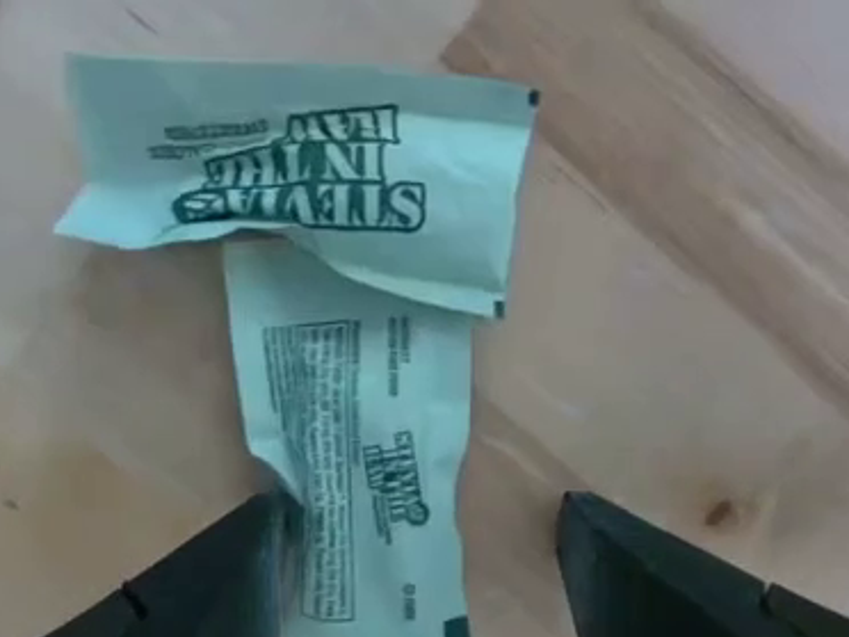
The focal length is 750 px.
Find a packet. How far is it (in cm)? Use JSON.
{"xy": [352, 355], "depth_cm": 10.1}
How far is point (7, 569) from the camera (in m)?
0.111
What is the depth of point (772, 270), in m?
0.100
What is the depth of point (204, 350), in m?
0.105
